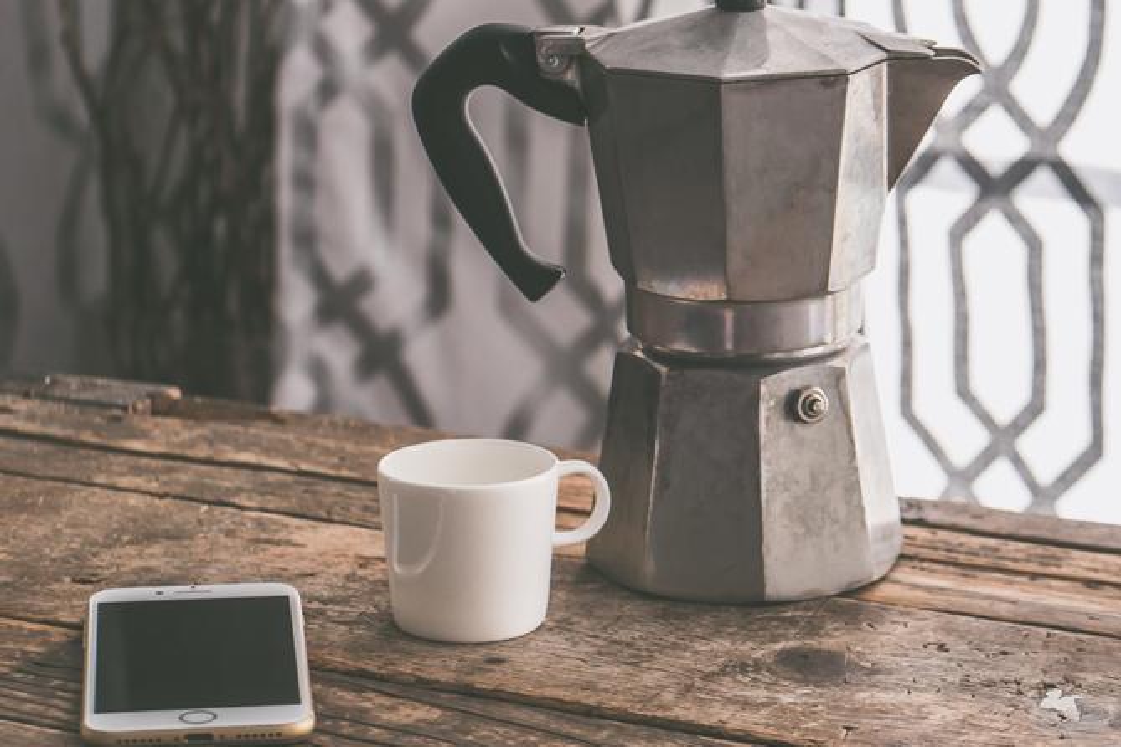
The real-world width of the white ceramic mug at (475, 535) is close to 0.071 metres.
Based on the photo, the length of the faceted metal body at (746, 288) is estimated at 0.206 metres.
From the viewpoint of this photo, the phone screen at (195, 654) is 0.829 metres away.
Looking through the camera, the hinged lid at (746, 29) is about 0.879 metres away.
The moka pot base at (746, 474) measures 0.100 metres across.
